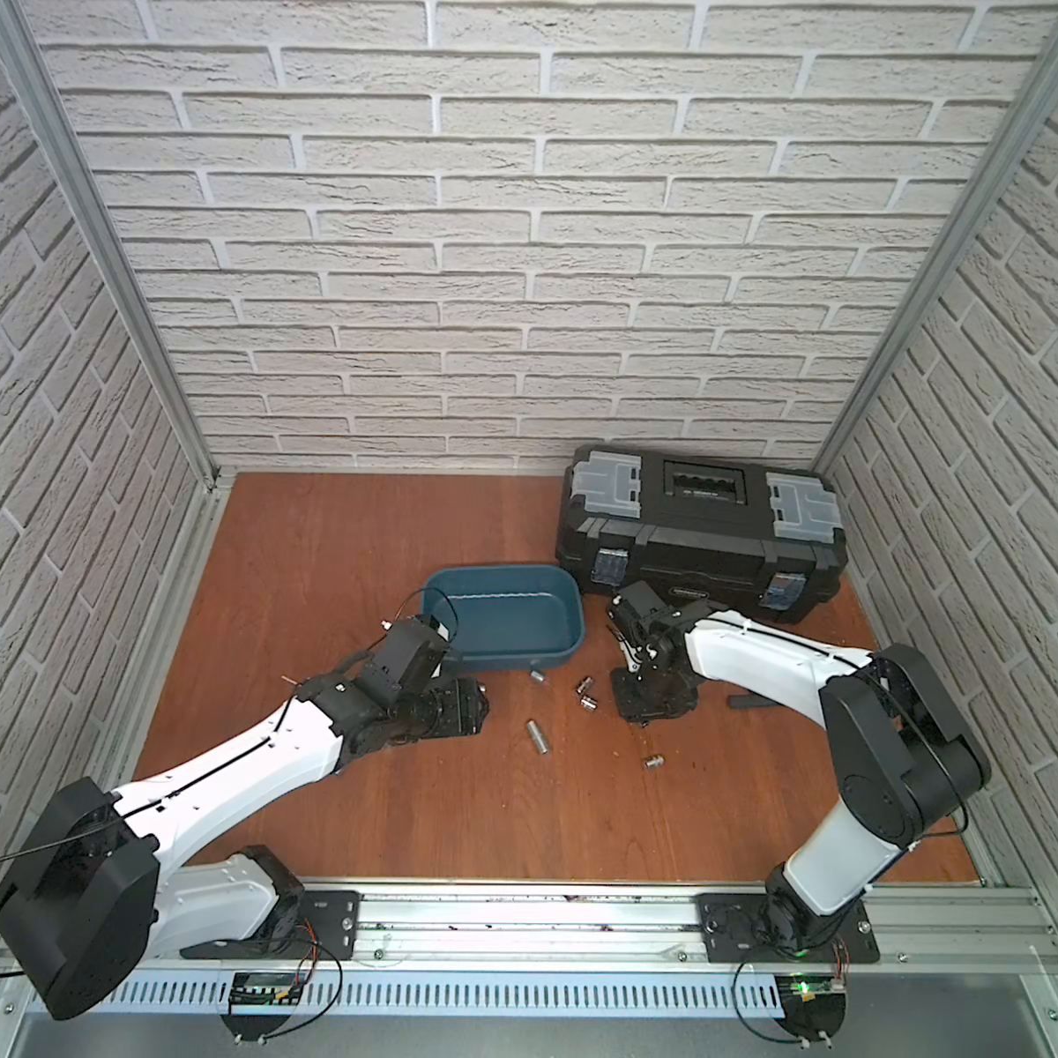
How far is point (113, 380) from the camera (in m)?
0.955
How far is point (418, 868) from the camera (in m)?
0.810
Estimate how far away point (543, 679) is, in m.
0.960
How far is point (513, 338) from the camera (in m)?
1.050
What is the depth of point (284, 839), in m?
0.822
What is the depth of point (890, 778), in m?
0.466
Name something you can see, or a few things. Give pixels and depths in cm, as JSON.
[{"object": "black grey toolbox", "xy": [749, 539], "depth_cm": 91.6}]
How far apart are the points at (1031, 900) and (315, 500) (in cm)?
118.6
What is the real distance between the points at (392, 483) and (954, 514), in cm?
90.0
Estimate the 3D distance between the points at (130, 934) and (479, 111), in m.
0.901
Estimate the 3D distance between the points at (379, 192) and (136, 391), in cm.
50.0
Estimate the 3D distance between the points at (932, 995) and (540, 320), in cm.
100.3
